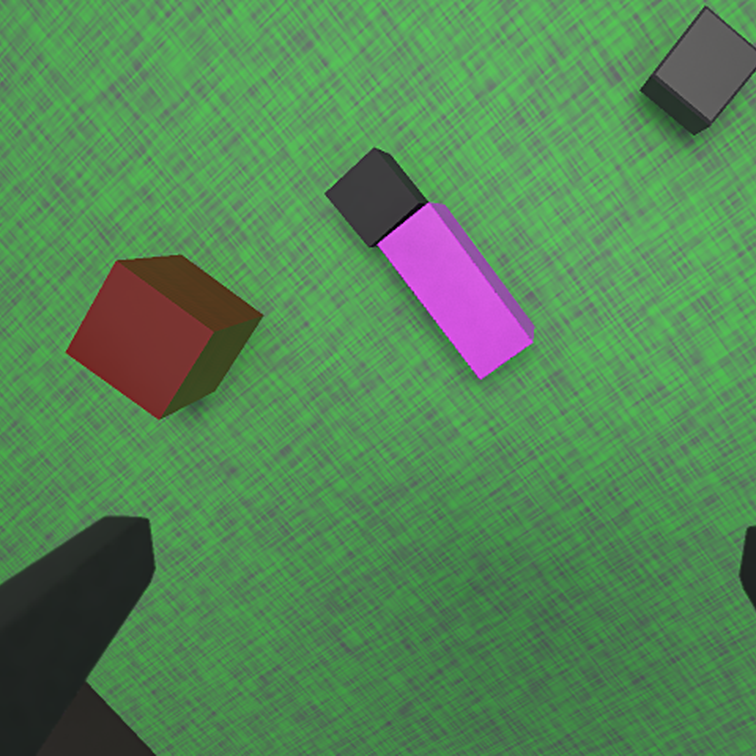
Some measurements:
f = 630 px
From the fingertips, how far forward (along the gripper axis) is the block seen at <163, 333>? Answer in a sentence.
Moving straight along its axis, the tool tip reaches the level of the block seen at <163, 333> after 22.4 centimetres.
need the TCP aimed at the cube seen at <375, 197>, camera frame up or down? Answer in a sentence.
To point right at the cube seen at <375, 197>, the image-frame shift for the gripper is up.
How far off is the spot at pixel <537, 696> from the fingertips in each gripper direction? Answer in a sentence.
Relative to the gripper's fingertips, the spot at pixel <537, 696> is positioned 5.1 centimetres to the right, 25.8 centimetres down and 24.7 centimetres forward.
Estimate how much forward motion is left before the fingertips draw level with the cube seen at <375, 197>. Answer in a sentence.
The gripper's remaining advance to be level with the cube seen at <375, 197> is 23.7 centimetres.
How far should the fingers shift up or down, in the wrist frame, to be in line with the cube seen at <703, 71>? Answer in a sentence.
In the eye-in-hand camera, the up/down gap between the gripper's aim and the cube seen at <703, 71> is 10.5 centimetres up.
